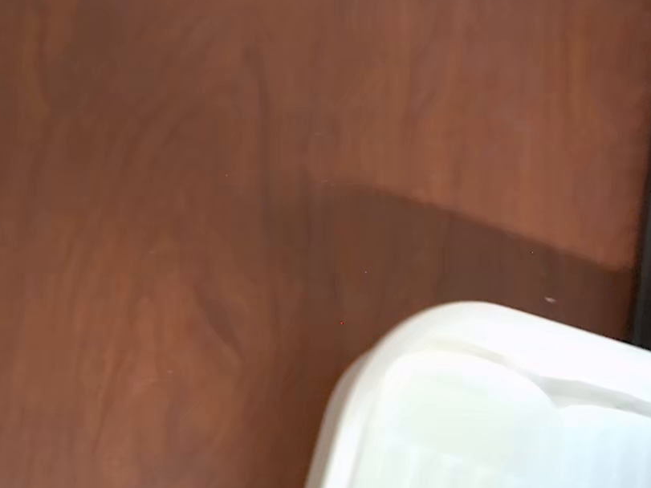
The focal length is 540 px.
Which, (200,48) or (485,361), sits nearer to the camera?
(485,361)

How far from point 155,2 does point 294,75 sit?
0.233 ft

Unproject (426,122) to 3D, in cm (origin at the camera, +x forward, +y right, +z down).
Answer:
(28.3, 5.2, -5.9)

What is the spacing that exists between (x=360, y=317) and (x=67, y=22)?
0.594ft

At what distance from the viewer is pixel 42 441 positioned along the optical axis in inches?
8.32

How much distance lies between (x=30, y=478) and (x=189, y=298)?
0.088m

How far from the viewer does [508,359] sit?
21.7 cm

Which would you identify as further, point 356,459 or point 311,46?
point 311,46

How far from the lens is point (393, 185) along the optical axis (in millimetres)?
272

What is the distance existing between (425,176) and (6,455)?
21.8 centimetres

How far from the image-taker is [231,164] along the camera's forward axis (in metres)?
0.251

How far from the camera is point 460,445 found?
0.709ft

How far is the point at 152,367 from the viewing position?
227mm

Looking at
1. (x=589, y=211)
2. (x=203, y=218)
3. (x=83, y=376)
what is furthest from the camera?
(x=589, y=211)

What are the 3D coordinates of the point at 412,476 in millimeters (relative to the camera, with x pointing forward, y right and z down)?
(208, 34, 84)

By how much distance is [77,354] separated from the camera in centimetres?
22.0

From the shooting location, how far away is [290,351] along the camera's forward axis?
24.4 cm

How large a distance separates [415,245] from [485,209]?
0.045 meters

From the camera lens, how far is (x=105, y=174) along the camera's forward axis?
0.770 ft

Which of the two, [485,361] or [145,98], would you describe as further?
[145,98]

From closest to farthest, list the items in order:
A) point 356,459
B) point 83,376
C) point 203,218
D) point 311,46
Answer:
point 356,459
point 83,376
point 203,218
point 311,46

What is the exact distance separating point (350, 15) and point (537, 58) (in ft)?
0.367

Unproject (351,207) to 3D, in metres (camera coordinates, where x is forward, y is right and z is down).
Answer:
(0.263, 0.013, -0.016)
